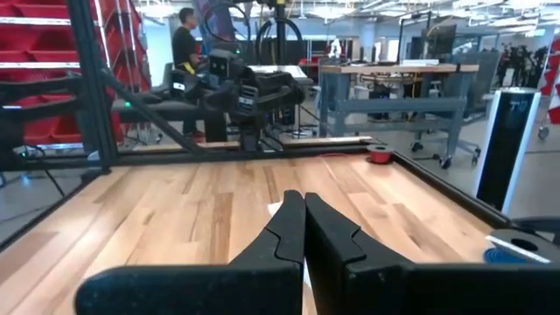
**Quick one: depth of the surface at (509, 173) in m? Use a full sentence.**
The range from the camera to the surface at (509, 173) is 1.44 m.

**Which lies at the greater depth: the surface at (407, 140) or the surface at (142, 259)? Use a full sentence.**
Measured from the camera, the farther of the surface at (407, 140) and the surface at (142, 259) is the surface at (407, 140).

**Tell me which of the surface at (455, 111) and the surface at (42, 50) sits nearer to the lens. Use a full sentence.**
Of the surface at (455, 111) and the surface at (42, 50), nearest the camera position is the surface at (42, 50).

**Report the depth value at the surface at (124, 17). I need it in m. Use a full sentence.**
The distance between the lens and the surface at (124, 17) is 2.77 m.

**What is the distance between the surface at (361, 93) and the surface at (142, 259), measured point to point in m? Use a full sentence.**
Between the surface at (361, 93) and the surface at (142, 259), the distance is 3.22 m.

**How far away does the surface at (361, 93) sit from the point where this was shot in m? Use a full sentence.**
Looking through the camera, the surface at (361, 93) is about 3.26 m away.

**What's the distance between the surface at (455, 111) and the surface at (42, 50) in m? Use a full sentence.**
Measured point to point, the surface at (455, 111) and the surface at (42, 50) are 3.93 m apart.

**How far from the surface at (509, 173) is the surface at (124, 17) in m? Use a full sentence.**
The vector from the surface at (124, 17) to the surface at (509, 173) has a length of 3.37 m.

